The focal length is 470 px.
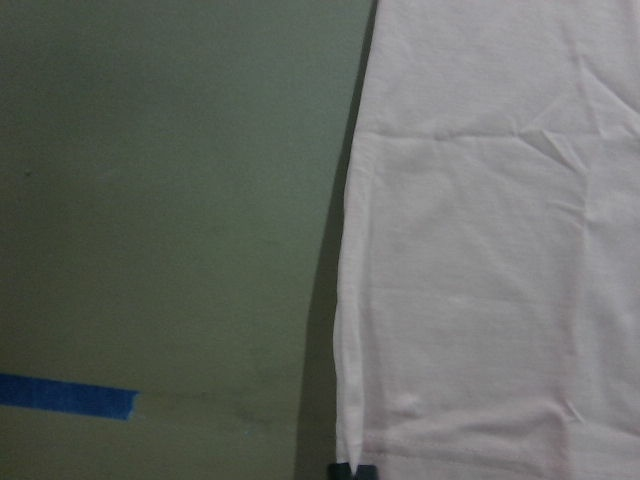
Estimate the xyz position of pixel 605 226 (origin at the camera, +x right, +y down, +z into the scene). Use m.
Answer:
(0.121, -0.007, 0.198)

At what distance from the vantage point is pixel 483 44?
0.197m

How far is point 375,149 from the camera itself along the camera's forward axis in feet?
0.604

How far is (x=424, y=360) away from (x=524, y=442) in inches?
2.04

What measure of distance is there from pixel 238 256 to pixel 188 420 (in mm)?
60

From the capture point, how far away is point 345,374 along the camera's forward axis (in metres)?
0.172

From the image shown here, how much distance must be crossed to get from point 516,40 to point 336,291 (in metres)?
0.134

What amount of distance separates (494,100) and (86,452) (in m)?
0.204

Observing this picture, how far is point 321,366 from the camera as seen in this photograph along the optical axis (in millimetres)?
172

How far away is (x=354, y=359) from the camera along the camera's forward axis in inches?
6.83

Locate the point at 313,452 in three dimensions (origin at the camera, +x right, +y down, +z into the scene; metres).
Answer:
(-0.003, 0.076, 0.168)

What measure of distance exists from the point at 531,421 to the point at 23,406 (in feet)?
0.608

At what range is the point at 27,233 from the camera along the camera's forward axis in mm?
160

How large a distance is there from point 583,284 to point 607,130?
69 mm

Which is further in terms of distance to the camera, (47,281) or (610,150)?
(610,150)

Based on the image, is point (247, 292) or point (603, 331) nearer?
point (247, 292)

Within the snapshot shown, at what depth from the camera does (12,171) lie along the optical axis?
0.162m

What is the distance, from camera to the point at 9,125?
0.535ft

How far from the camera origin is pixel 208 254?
17.0 centimetres

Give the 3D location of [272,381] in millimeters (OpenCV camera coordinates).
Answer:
(-17, 50, 168)

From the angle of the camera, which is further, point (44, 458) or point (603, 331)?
point (603, 331)
